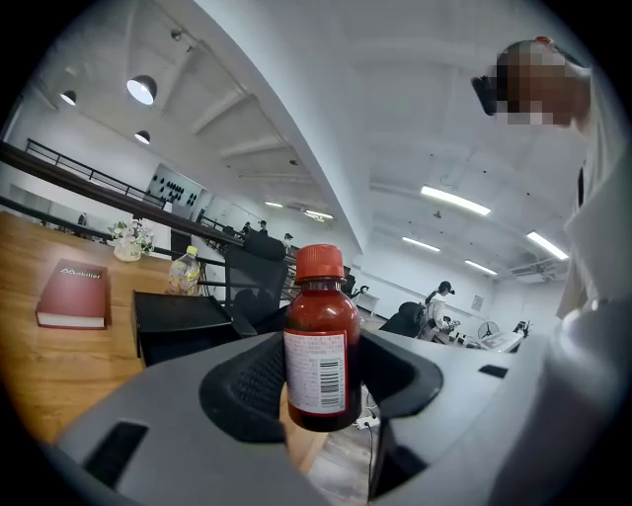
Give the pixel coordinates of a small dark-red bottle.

(322, 342)

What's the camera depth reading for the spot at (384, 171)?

2.86m

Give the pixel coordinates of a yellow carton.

Not in the image

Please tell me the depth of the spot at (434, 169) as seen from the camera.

2.17m

